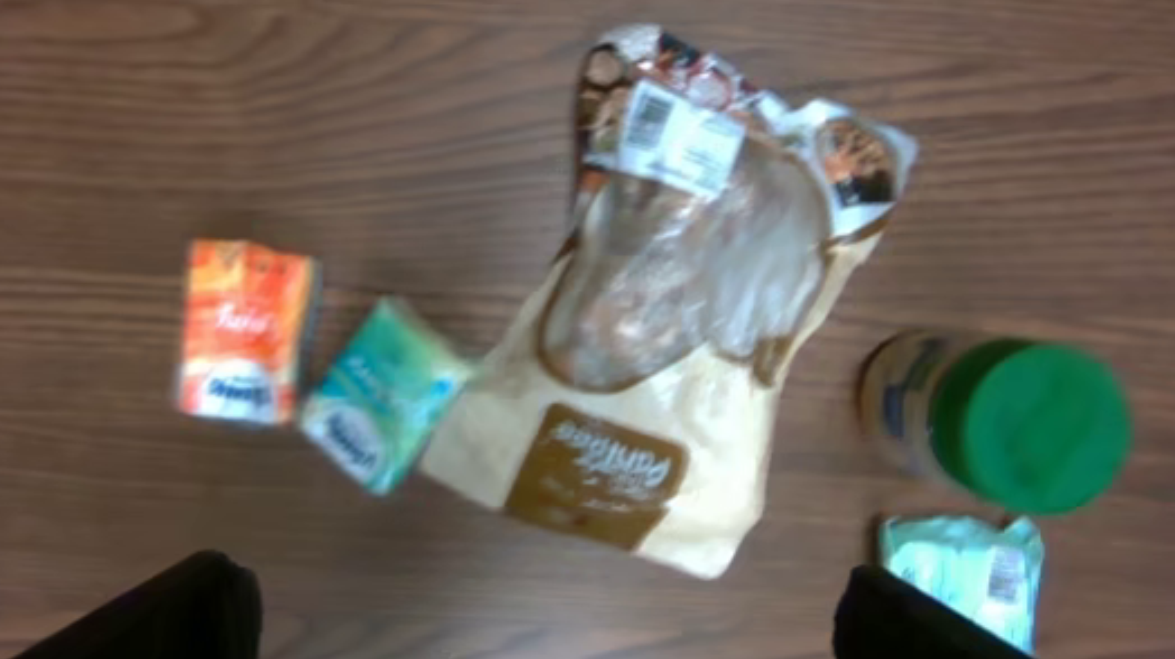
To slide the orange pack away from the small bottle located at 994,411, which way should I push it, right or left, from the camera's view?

left

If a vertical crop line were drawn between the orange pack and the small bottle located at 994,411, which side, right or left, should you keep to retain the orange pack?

left

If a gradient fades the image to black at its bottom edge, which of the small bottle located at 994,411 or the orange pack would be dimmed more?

the small bottle

